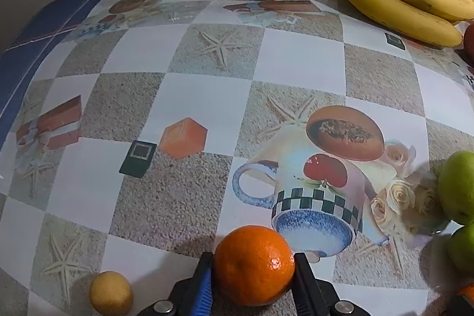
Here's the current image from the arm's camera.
Horizontally in the camera view, the space between the small tan round fruit at pixel (x=110, y=293) and the tangerine at pixel (x=254, y=260) lies on which side of the tangerine at pixel (x=254, y=260), left or right?

Left.

Pushing the tangerine at pixel (x=254, y=260) over toward the small tan round fruit at pixel (x=110, y=293): left or right, camera view?

Left.

